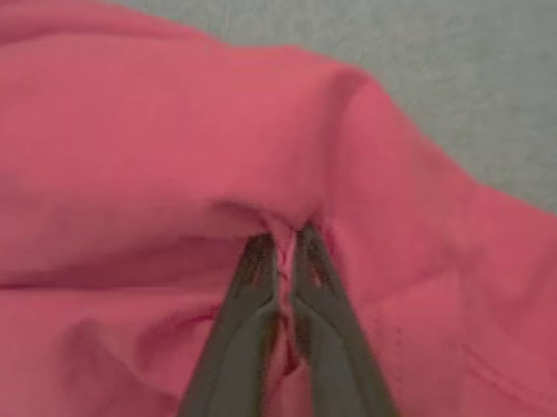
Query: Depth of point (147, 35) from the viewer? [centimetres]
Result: About 13.9 cm.
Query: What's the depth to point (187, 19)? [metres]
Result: Around 0.161 m.
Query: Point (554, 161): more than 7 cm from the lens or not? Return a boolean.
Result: true
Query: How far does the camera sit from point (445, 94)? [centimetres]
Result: I'd estimate 14.7 cm.
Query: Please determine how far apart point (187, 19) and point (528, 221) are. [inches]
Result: Around 5.7 in, point to point.
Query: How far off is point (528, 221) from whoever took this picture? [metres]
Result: It's roughly 0.125 m from the lens.
